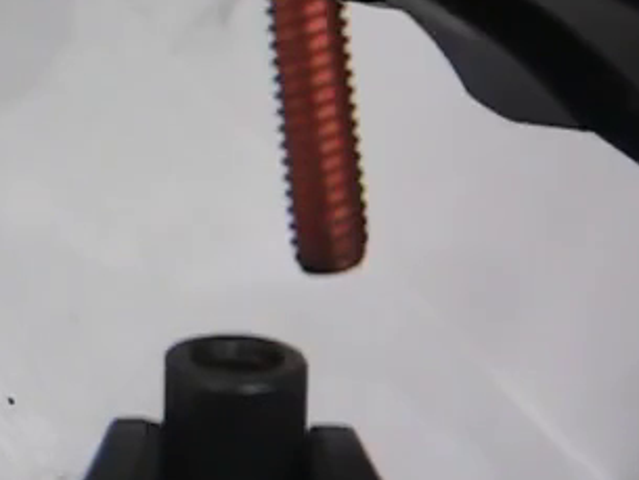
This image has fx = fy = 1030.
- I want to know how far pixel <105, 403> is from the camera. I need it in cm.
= 41.3
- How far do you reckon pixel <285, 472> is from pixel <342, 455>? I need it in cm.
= 0.9
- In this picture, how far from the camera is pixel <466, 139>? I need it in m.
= 0.550
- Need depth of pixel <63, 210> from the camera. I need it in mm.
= 478
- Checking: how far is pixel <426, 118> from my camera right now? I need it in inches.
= 22.0
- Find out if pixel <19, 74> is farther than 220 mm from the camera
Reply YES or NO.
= YES
